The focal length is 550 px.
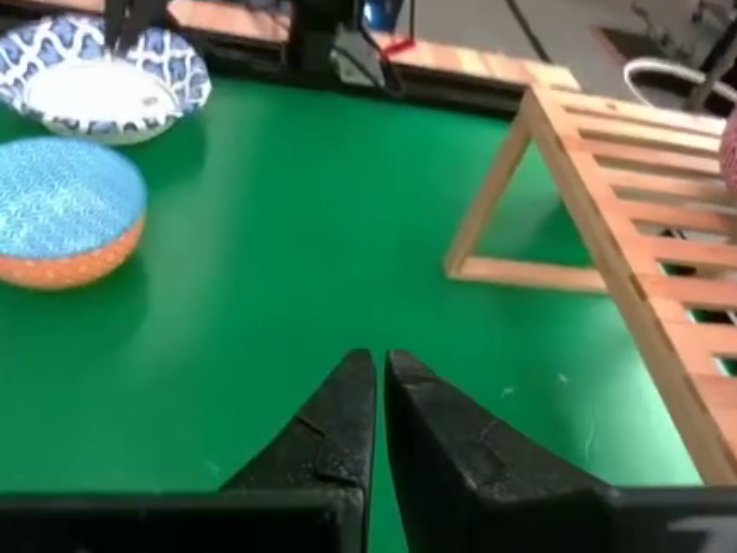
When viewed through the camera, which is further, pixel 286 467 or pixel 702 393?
pixel 702 393

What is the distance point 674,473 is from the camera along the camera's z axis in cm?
39.6

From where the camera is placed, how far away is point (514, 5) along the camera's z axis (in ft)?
11.972

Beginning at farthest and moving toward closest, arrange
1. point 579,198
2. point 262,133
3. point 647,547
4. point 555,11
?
point 555,11 → point 262,133 → point 579,198 → point 647,547

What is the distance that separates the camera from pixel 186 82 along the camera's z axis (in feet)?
1.733

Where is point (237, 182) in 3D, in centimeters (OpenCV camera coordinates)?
(-11.8, -8.4, 49.3)

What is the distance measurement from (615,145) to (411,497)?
307 mm

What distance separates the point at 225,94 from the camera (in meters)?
0.587

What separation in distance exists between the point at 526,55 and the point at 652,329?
3.242 meters

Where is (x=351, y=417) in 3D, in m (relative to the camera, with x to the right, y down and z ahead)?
(-0.002, 0.019, 0.075)

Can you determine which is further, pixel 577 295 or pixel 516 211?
pixel 516 211

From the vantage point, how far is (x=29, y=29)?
1.620 ft

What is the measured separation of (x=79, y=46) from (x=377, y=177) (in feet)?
1.052

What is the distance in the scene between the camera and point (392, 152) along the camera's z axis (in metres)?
0.589

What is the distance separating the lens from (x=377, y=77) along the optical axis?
2.118 ft

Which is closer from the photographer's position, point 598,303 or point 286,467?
point 286,467

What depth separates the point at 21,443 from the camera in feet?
0.968

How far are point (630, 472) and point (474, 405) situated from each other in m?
0.366

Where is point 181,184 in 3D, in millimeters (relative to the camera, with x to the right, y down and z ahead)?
(-163, -80, 474)

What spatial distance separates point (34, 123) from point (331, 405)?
0.520m

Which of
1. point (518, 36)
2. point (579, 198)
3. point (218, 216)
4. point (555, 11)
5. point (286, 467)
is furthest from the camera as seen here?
point (555, 11)

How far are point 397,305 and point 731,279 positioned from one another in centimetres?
22.4

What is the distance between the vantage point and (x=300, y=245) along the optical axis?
1.501 feet
